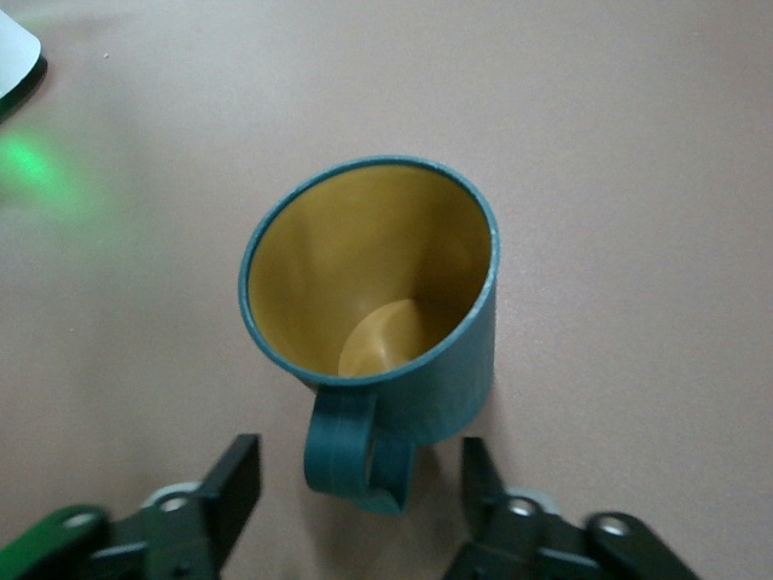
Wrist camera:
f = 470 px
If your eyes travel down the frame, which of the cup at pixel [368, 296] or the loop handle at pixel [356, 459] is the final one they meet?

The loop handle

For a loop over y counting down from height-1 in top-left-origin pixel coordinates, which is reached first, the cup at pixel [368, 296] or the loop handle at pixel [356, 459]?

The loop handle

